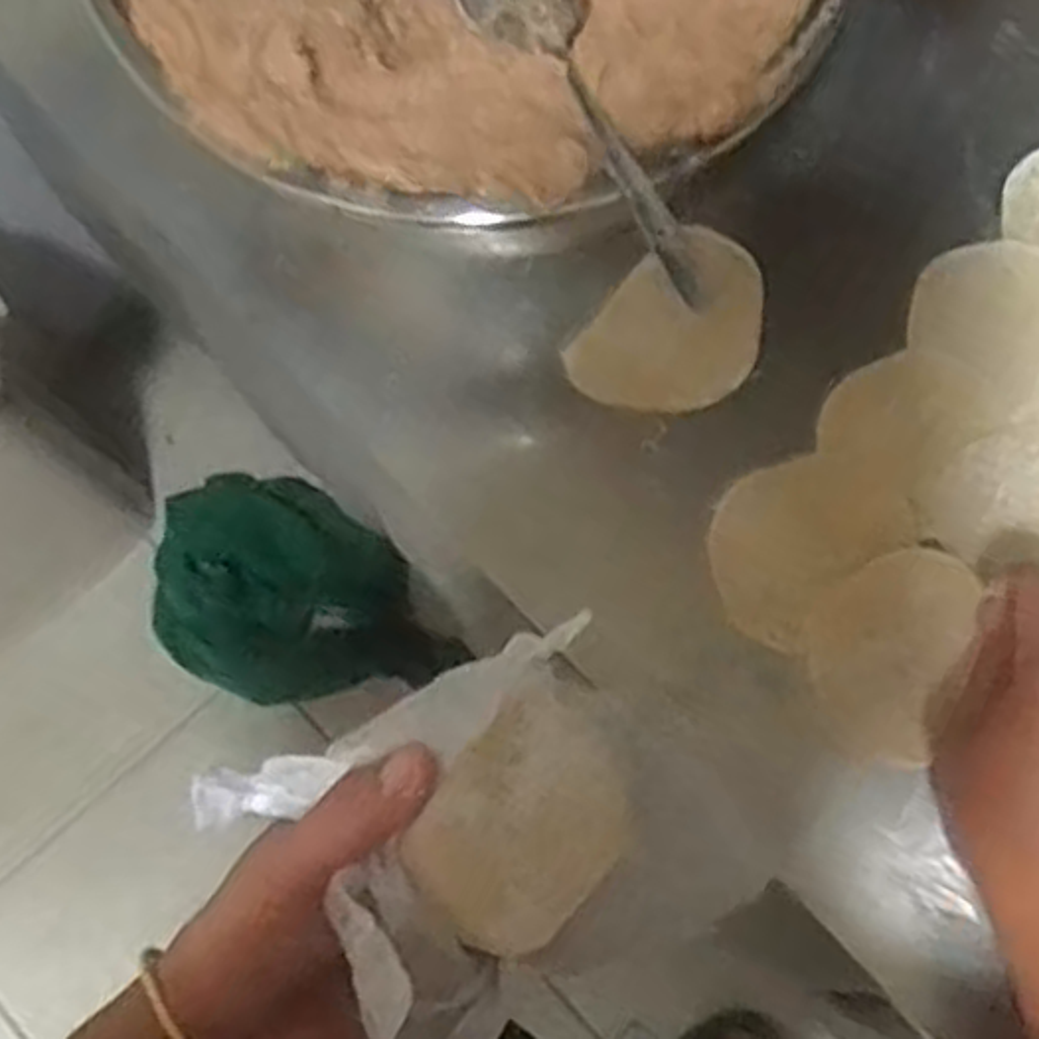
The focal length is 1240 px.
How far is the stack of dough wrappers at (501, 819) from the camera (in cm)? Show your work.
Endpoints: (606, 733), (443, 915)
Physical size: about 8.4 cm
Size in the image = sqrt((606 - 443)^2 + (915 - 733)^2) = 244 px
Depth = focal length * physical size / size in the image = 1240 * 8.4 / 244 = 42.7 cm
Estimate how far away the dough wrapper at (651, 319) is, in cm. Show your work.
Endpoints: (742, 245), (602, 404)
Physical size: about 9.1 cm
Size in the image = sqrt((742 - 602)^2 + (404 - 245)^2) = 212 px
Depth = focal length * physical size / size in the image = 1240 * 9.1 / 212 = 53.2 cm
